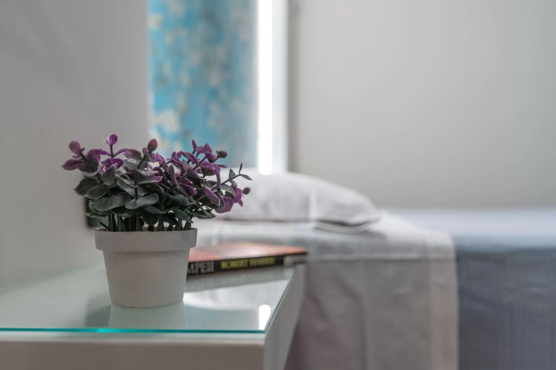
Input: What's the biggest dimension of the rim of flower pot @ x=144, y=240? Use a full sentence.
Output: The actual length of the rim of flower pot @ x=144, y=240 is close to 11 cm.
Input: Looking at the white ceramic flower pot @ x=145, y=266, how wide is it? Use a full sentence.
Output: The span of the white ceramic flower pot @ x=145, y=266 from edge to edge is 9 cm.
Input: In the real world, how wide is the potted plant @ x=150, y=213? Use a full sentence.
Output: From the image, the width of the potted plant @ x=150, y=213 is estimated at 19 cm.
